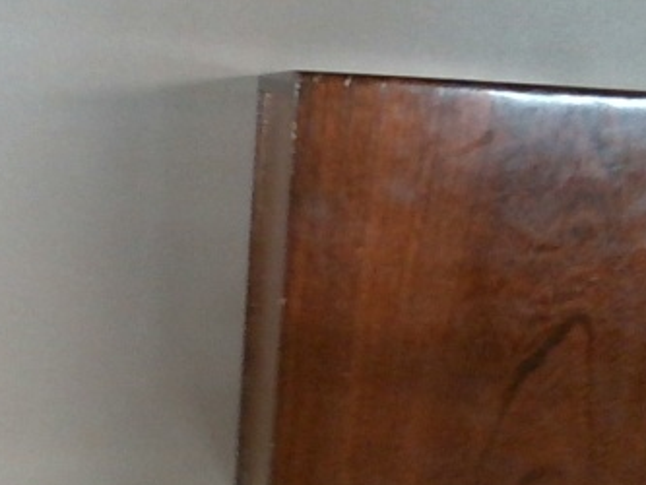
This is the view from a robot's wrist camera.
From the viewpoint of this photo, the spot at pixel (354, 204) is 379 millimeters away.
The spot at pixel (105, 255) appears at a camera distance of 572 millimeters.
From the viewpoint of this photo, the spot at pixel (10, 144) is 543 millimeters away.
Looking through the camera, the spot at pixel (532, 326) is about 409 millimeters away.
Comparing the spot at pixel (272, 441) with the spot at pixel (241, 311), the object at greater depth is the spot at pixel (241, 311).
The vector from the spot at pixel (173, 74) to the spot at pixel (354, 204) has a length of 240 millimeters.
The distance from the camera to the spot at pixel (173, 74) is 553 millimeters.
